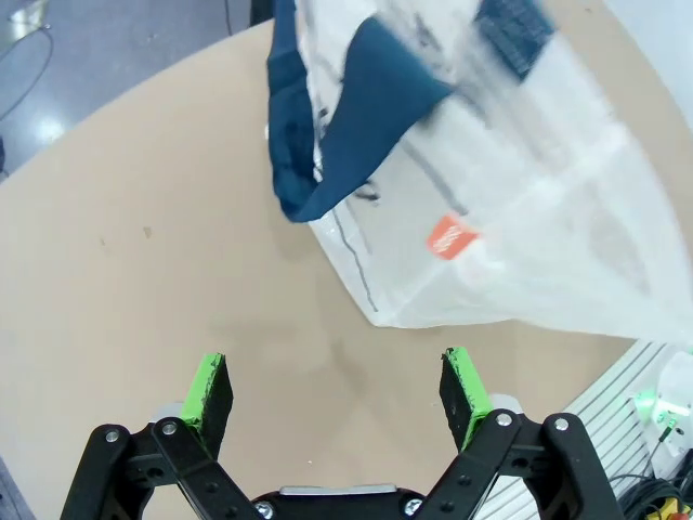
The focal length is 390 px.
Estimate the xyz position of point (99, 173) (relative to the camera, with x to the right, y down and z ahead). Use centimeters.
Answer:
(-29.4, -10.9, 39.4)

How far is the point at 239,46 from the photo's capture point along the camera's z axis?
422 millimetres

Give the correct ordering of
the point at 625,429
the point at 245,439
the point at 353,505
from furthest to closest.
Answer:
the point at 625,429 → the point at 245,439 → the point at 353,505

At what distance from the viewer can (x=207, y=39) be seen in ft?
4.33

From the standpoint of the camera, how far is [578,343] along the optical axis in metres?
0.40

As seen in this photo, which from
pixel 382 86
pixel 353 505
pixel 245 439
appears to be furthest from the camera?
pixel 245 439

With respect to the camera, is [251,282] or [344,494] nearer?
[344,494]

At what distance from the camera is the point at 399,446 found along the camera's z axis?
0.38 metres

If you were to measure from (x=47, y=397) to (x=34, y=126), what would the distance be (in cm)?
153.1

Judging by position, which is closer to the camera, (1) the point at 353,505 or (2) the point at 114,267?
(1) the point at 353,505

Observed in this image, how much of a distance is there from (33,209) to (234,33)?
1.28m

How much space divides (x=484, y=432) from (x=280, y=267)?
32.0 cm

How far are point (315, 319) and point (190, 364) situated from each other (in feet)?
0.46

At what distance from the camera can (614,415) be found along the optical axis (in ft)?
1.87

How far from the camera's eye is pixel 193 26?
1324 millimetres

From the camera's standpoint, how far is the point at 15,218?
1.246 ft

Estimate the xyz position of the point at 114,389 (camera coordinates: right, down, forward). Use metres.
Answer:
(-0.256, 0.137, 0.366)

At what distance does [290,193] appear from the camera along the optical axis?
291 mm

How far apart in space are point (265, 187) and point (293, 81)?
0.550 feet

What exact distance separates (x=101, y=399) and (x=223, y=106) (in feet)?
1.19

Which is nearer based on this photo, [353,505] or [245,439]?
[353,505]

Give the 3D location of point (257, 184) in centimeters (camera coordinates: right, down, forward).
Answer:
(-9.4, -8.5, 40.2)

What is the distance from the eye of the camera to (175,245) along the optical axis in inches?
15.33
